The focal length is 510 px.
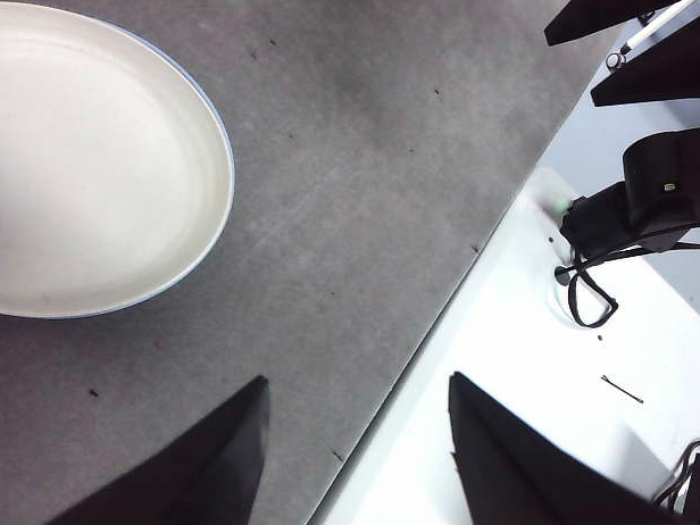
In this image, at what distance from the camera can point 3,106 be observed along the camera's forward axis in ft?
1.044

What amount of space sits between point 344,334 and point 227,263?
0.099 m

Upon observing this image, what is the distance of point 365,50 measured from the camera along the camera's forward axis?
1.567ft

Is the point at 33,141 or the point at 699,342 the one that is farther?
the point at 699,342

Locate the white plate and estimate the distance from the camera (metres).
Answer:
(92, 163), 0.331 metres

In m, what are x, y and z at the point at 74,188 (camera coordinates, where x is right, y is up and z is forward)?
(-0.167, 0.045, 0.319)

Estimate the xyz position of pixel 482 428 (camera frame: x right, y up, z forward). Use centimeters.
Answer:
(2.4, -3.0, 9.2)

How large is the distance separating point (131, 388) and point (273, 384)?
8.7 cm

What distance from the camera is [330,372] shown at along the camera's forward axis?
1.203 ft

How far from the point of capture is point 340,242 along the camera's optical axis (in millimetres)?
404

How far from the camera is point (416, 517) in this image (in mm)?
361

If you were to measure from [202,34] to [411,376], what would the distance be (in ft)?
1.013

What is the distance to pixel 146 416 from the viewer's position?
30.8 cm

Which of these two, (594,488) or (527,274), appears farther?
(527,274)

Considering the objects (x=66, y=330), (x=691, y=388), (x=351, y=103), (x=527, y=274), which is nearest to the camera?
(x=66, y=330)

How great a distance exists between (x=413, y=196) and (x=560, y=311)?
181 mm

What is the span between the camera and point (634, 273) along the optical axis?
54.9cm

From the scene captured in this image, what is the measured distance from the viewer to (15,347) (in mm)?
289
